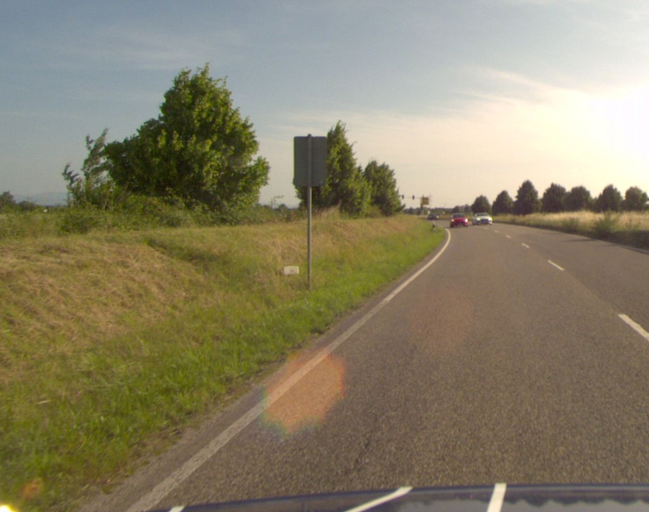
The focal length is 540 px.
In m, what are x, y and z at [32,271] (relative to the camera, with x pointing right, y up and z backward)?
(-3.24, -0.14, -7.93)

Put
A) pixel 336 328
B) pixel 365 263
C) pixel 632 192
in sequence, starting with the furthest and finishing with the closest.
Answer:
pixel 632 192, pixel 365 263, pixel 336 328

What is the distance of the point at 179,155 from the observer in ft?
52.4

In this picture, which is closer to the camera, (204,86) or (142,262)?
(142,262)

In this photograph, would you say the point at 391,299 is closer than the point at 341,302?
No

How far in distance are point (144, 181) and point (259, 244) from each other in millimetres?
5540

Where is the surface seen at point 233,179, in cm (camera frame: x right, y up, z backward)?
(-233, 222, -1686)

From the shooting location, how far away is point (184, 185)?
16093 mm

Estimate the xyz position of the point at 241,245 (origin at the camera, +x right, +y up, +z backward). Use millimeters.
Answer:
(-1517, 240, -12264)

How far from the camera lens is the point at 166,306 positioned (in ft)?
27.4

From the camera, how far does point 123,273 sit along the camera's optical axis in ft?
28.0

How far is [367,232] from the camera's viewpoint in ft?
67.5

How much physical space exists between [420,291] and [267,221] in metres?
8.71

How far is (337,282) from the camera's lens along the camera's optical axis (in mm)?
11917

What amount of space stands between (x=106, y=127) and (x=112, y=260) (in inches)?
1613

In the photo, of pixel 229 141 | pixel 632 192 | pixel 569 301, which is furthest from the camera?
pixel 632 192

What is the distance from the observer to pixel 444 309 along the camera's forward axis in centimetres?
921

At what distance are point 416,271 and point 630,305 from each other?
7.75 m

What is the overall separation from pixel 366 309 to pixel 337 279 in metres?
2.30

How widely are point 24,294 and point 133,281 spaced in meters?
1.53

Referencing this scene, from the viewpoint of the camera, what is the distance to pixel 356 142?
108 feet

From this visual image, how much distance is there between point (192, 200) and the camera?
720 inches

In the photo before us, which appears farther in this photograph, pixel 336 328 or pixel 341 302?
pixel 341 302
